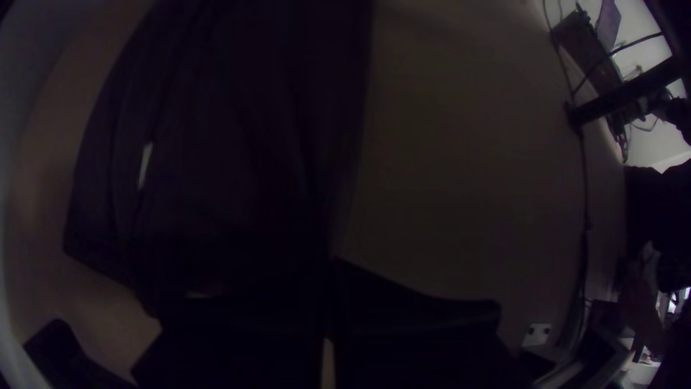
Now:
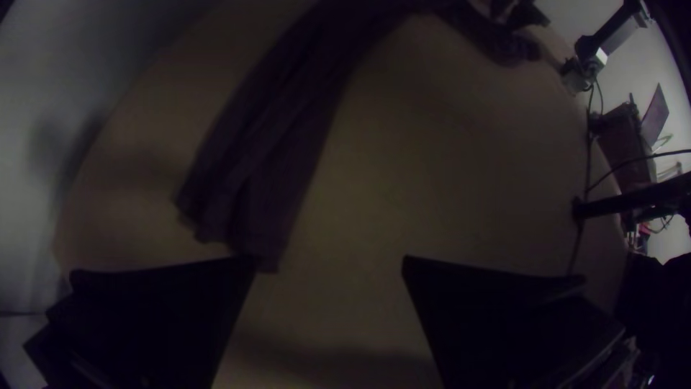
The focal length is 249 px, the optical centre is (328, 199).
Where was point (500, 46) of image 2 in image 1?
out of view
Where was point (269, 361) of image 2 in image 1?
out of view
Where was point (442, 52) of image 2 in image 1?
out of view
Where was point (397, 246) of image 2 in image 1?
[365, 220]
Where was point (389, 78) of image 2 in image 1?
[293, 0]
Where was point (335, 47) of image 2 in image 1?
out of view
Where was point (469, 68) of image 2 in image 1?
out of view
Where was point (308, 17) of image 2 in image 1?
out of view
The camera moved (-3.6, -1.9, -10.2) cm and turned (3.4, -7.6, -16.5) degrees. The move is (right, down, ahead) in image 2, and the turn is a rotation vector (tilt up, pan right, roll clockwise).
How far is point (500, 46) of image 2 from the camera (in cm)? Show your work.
Match in image 1: out of view, so can't triangulate
Depth ~ 29.9 cm
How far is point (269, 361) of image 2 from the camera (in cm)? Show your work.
Match in image 1: out of view, so can't triangulate
Depth ~ 22.5 cm
